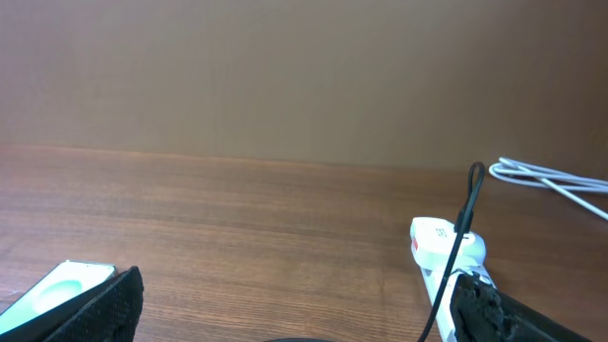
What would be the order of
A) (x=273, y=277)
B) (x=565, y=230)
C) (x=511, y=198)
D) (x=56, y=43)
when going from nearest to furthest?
(x=273, y=277)
(x=565, y=230)
(x=511, y=198)
(x=56, y=43)

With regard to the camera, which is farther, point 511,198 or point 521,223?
point 511,198

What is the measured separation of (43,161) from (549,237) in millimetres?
863

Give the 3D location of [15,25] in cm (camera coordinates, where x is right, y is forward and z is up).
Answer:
(-52.9, 57.3, 26.7)

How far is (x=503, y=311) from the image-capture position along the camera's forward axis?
0.073 m

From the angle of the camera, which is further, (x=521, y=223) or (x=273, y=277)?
(x=521, y=223)

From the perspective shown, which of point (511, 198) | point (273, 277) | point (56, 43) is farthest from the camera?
point (56, 43)

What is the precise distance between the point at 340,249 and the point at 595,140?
0.533m

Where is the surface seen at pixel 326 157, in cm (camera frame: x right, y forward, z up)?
(4.4, 63.7, 2.7)

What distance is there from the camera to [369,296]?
0.337 meters

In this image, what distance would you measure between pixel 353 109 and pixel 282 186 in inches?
7.60

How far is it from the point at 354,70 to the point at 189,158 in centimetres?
36.1

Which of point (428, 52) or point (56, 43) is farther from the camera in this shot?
point (56, 43)

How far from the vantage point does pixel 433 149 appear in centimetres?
61.4

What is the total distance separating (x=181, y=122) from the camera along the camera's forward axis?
62.9cm

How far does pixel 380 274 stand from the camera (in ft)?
1.210

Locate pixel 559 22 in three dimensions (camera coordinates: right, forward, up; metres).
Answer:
(0.402, 0.507, 0.233)

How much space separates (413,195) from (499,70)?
0.258 metres

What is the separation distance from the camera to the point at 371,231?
443 mm

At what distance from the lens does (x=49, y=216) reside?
44.1 centimetres

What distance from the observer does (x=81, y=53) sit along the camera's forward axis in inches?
23.04

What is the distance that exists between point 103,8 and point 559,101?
81.0 cm

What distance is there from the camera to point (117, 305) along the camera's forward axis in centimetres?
8.1
